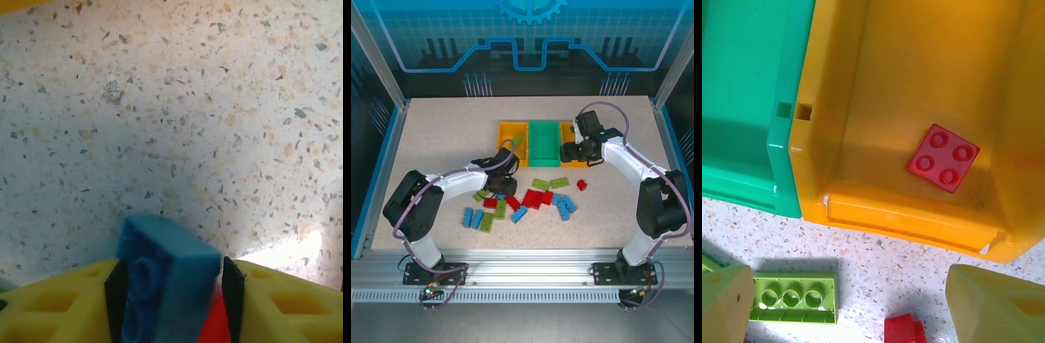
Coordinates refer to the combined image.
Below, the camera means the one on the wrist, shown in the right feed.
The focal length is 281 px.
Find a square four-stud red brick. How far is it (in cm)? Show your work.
Pixel: (943, 158)
Edge pixels: (920, 145), (966, 172)
Size in the image = sqrt((966 - 920)^2 + (172 - 145)^2) = 53 px
Real size ≈ 3.1 cm
Distance from the camera = focal length * real size / size in the image = 281 * 3.1 / 53 = 16.4 cm
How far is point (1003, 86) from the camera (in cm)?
18.0
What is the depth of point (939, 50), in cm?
18.5
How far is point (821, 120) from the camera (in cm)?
12.7
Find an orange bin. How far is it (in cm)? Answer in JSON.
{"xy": [901, 208], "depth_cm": 14.8}
